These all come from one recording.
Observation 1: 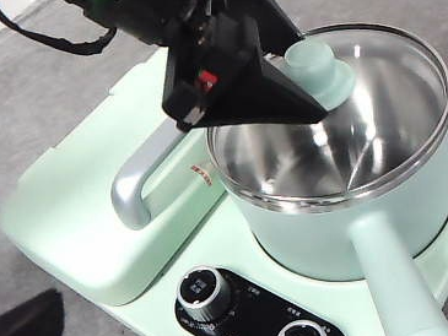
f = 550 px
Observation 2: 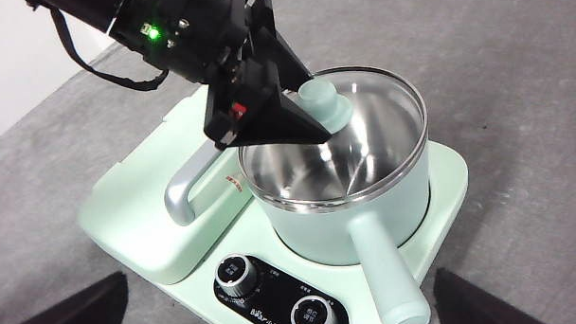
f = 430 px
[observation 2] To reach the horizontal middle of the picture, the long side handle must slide left.
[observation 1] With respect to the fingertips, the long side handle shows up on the right side of the frame.
